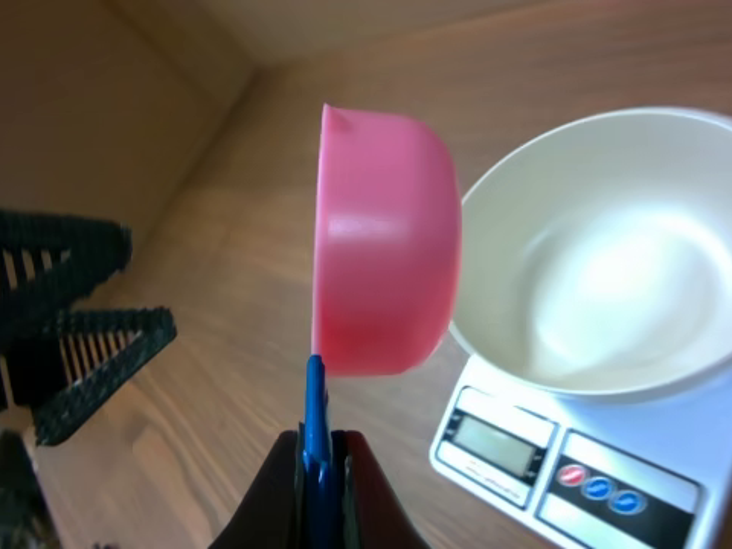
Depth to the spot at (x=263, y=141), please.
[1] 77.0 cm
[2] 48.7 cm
1
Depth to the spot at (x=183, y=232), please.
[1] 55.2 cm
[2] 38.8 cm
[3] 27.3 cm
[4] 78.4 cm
4
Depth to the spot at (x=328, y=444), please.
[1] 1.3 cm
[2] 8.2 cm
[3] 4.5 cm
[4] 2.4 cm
2
